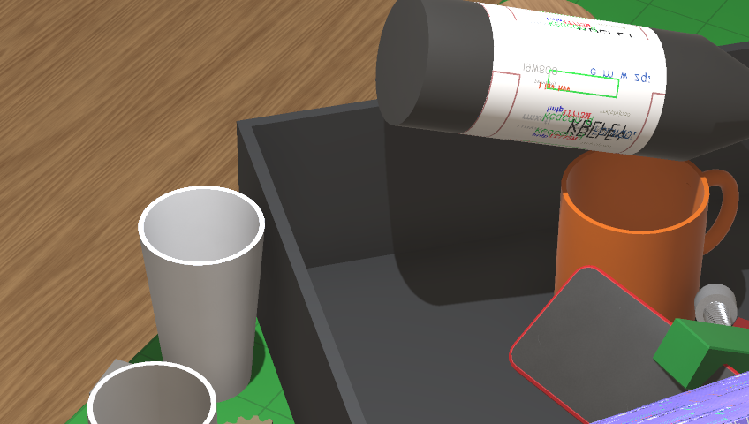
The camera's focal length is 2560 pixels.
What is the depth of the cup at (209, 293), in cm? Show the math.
Physical span ≈ 6.2 cm
Edges: (149, 288), (257, 298)
Span in pixels = sqrt((257 - 149)^2 + (298 - 288)^2) = 108 px
Distance from the camera = focal length * physical span / span in pixels = 2560 * 6.2 / 108 = 147.0 cm
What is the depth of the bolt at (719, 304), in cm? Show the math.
Physical span ≈ 2.4 cm
Edges: (694, 304), (736, 304)
Span in pixels = 736 - 694 = 42 px
Distance from the camera = focal length * physical span / span in pixels = 2560 * 2.4 / 42 = 146.3 cm
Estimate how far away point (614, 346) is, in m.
1.40
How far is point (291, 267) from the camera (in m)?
1.42
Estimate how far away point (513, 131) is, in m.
1.46
